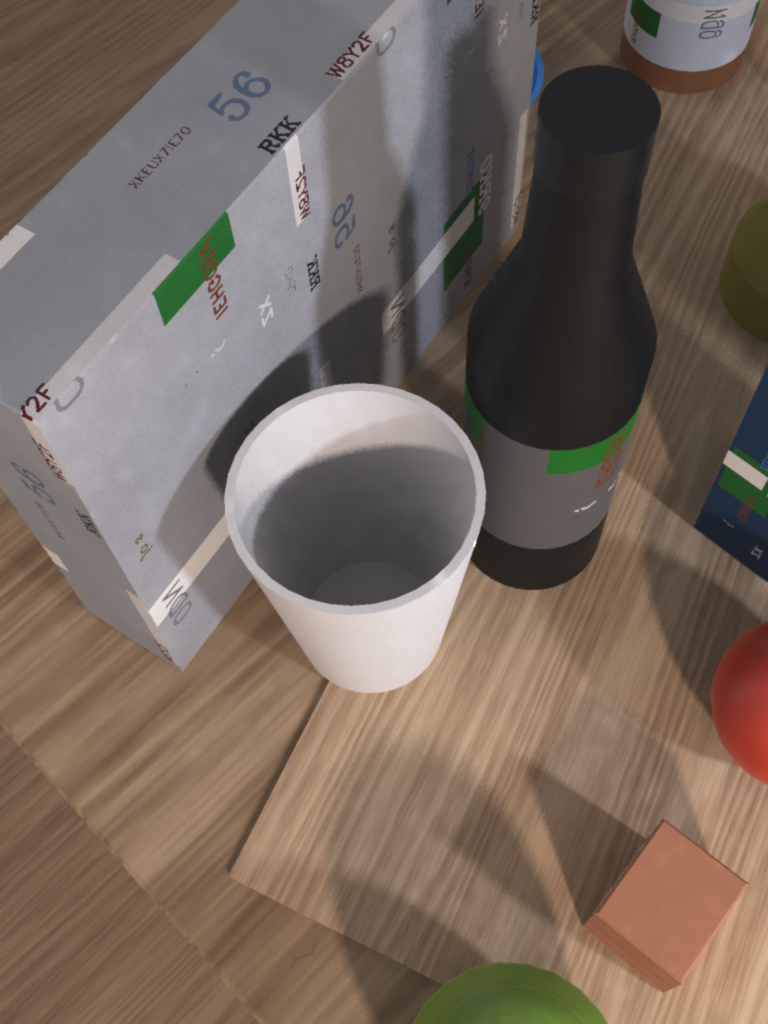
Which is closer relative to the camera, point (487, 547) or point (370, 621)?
point (370, 621)

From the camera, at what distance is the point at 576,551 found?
451 millimetres

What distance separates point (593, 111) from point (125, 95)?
1.423m

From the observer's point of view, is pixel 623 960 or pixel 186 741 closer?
pixel 623 960

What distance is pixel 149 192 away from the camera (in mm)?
330

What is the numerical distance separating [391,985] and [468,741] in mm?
93

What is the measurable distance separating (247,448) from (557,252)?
0.124 metres

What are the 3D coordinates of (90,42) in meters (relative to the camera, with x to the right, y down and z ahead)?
(-0.412, -0.660, 1.614)

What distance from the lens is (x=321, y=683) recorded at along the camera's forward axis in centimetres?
46.2

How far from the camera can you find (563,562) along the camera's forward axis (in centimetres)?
45.5

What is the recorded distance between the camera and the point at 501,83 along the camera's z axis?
0.456 m

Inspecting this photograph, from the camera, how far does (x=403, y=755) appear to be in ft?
1.461

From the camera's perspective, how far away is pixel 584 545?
0.450 meters

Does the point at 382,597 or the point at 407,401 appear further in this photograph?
the point at 382,597

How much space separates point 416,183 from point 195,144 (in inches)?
4.58

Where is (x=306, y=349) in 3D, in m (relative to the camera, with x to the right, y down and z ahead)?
(-0.028, -0.059, 0.418)

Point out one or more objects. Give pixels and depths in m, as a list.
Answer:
- cup (358, 527): 0.457 m
- block (666, 907): 0.382 m

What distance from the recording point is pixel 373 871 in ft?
1.398
